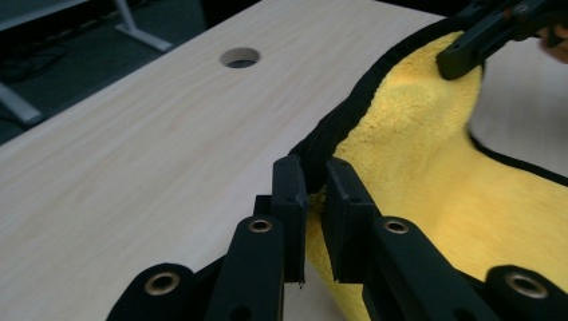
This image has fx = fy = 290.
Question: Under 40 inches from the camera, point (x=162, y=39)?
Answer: no

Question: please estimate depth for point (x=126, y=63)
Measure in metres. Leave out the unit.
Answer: 1.672

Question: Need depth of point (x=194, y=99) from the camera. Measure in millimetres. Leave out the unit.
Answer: 305

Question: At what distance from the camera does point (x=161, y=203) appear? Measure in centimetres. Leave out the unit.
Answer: 22.2

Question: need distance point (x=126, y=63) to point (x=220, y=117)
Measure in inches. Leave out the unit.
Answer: 67.2

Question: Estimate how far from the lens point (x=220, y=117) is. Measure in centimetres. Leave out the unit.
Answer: 28.5

